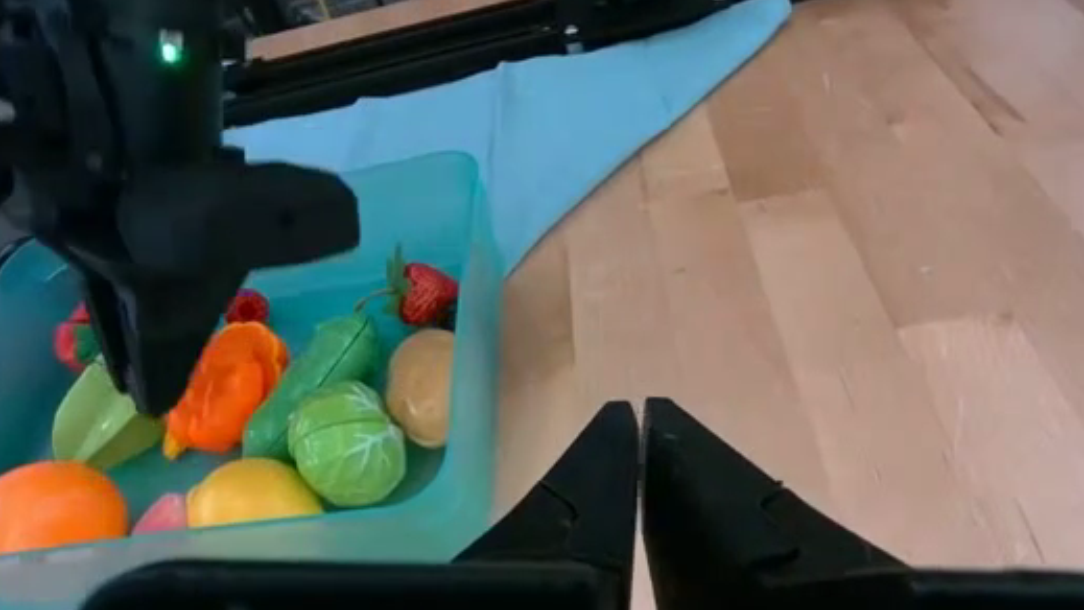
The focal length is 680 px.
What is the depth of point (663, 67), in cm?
45.0
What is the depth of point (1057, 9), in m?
0.413
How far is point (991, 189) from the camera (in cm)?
32.8
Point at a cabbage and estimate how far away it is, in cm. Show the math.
Position in the image: (349, 441)
Endpoints: (299, 470), (393, 423)
Size in the image = √((393 − 299)² + (470 − 423)²) = 105 px
True size ≈ 3.8 cm
Depth = focal length × true size / size in the image = 680 × 3.8 / 105 = 24.6 cm
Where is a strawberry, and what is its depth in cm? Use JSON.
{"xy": [425, 293], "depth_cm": 32.5}
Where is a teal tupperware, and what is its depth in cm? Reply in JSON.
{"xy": [452, 212], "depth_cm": 35.0}
